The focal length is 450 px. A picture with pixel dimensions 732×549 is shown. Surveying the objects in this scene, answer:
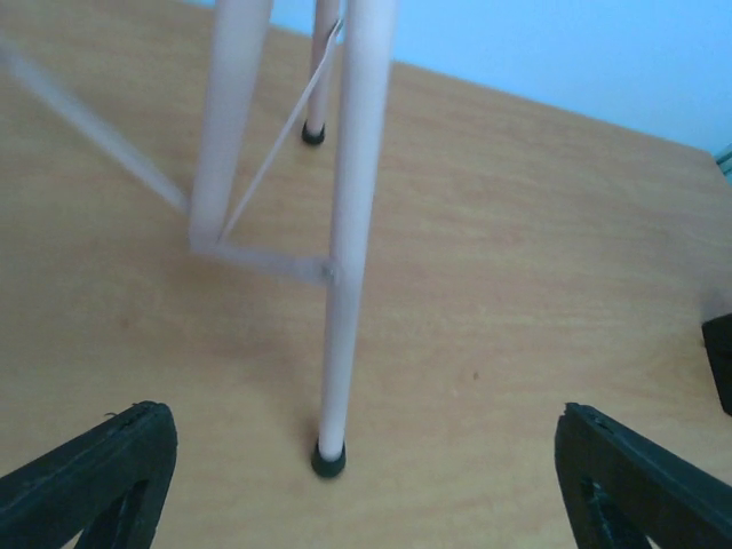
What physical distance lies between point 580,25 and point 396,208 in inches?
12.53

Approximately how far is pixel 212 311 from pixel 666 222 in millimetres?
551

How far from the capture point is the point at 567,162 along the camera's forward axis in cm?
53.2

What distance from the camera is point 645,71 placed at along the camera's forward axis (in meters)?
0.556

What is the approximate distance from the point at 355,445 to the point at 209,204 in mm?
169

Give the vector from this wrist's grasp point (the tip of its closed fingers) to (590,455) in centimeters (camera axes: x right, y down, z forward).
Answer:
(4.1, 0.0, -1.5)

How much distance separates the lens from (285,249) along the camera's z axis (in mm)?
329

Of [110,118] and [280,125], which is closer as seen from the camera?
[110,118]

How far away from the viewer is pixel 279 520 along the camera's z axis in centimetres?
24.5

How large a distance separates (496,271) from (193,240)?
0.849ft

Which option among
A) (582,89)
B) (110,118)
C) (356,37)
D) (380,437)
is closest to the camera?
(356,37)

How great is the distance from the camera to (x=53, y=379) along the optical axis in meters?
0.237

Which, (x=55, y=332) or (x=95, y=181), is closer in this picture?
(x=55, y=332)

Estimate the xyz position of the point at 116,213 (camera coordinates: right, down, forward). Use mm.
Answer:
(-162, -38, 293)

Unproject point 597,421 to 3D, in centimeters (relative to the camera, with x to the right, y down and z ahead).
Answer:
(4.3, 2.8, 8.2)

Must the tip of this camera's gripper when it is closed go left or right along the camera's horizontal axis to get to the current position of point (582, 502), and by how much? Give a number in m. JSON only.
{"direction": "right", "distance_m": 0.041}

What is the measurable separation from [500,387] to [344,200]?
0.254 m

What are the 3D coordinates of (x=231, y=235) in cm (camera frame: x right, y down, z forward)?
(-9.3, -2.6, 31.8)

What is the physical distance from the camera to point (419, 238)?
38.4 centimetres

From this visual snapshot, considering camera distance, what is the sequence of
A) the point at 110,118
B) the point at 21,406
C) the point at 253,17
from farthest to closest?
the point at 110,118
the point at 21,406
the point at 253,17

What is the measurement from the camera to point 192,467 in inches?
9.50

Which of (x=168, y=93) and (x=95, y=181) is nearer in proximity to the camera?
(x=95, y=181)

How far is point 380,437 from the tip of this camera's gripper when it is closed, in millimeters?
207

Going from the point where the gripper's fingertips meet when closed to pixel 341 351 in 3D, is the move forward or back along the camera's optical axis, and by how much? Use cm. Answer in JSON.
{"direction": "forward", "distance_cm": 9.4}

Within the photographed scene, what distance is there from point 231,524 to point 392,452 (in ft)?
0.342

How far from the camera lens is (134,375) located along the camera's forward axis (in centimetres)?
25.2

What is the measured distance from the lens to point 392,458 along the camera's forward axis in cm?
28.5
